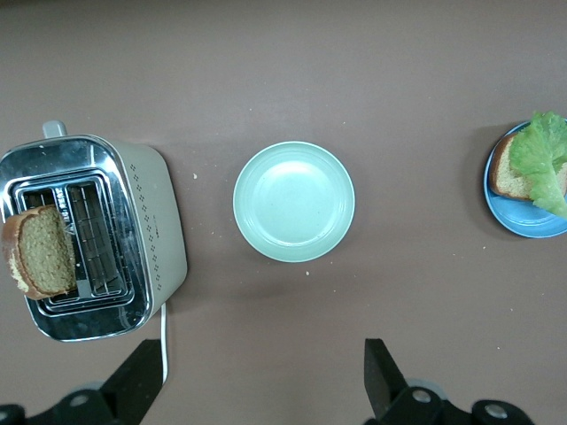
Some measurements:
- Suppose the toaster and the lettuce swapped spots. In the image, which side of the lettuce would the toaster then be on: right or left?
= right
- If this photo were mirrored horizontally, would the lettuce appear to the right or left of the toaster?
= left
